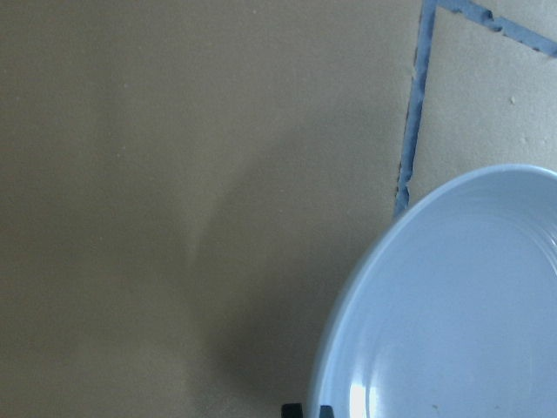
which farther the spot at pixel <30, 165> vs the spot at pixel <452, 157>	the spot at pixel <452, 157>
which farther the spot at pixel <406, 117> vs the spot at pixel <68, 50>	the spot at pixel <406, 117>
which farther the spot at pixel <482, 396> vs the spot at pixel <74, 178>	the spot at pixel <482, 396>
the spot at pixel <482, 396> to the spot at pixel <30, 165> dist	231 millimetres
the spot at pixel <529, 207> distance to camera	205 millimetres
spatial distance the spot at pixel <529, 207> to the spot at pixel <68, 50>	218 millimetres
